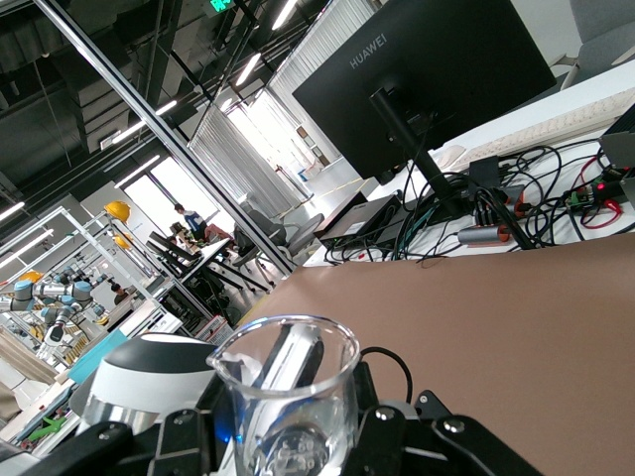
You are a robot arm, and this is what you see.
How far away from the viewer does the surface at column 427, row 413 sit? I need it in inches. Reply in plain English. Close to 7.1 inches.
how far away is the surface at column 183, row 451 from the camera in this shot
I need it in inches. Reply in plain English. Roughly 3.7 inches from the viewpoint.
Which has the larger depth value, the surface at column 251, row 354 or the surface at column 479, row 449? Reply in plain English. It would be the surface at column 251, row 354.
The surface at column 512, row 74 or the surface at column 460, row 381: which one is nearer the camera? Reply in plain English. It's the surface at column 460, row 381.
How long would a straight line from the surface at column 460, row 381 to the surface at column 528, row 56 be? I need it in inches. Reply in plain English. approx 23.3 inches
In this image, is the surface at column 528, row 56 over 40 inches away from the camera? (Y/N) N
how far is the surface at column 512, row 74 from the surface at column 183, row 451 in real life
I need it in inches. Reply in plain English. That's roughly 32.7 inches.
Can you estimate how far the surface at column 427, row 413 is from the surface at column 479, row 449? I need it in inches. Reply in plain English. 3.5 inches or so.
